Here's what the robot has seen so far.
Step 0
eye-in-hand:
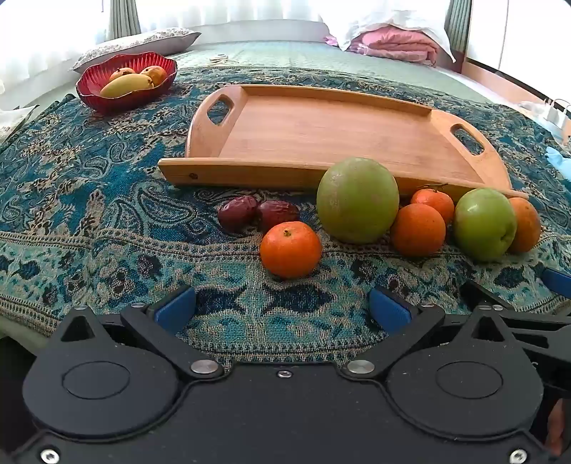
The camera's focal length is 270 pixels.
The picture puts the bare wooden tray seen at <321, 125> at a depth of 30.8 centimetres.
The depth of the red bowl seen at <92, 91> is 37.1 centimetres.
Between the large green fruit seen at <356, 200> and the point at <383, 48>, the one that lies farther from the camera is the point at <383, 48>.
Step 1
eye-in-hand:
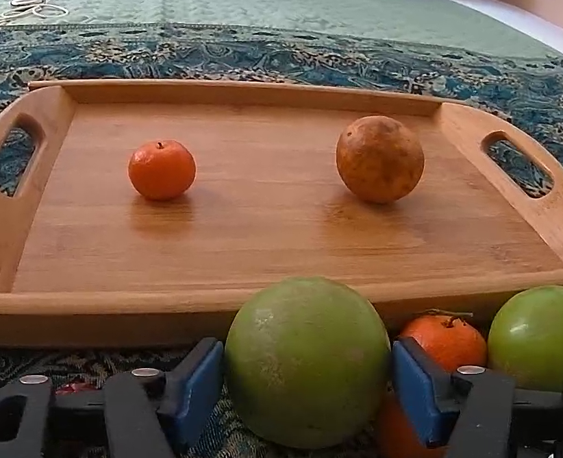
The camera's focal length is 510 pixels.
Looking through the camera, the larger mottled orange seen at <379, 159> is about 27.6 centimetres away.
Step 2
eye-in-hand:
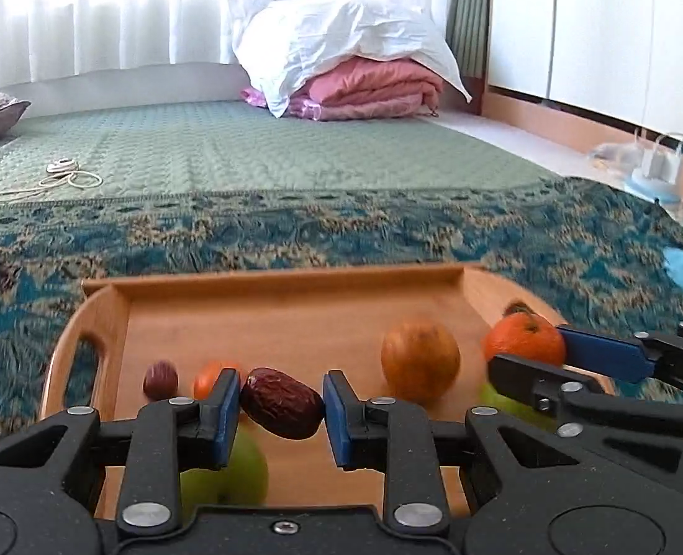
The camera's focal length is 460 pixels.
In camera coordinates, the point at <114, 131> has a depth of 107.9 centimetres.
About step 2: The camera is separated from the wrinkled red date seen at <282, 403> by 12.9 centimetres.
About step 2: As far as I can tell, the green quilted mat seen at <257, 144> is 98.5 centimetres from the camera.
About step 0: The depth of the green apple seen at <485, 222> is 15.2 centimetres.
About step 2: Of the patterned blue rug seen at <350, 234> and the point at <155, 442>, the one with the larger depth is the patterned blue rug seen at <350, 234>.
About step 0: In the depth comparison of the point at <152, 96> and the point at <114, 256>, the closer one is the point at <114, 256>.
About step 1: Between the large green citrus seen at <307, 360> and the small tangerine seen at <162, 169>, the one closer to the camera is the large green citrus.
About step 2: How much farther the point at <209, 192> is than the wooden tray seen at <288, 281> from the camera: 23.9 centimetres.
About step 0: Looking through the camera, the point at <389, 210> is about 16.1 centimetres away.
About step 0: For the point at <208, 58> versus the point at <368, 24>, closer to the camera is the point at <208, 58>.
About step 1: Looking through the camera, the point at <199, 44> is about 55.2 centimetres away.
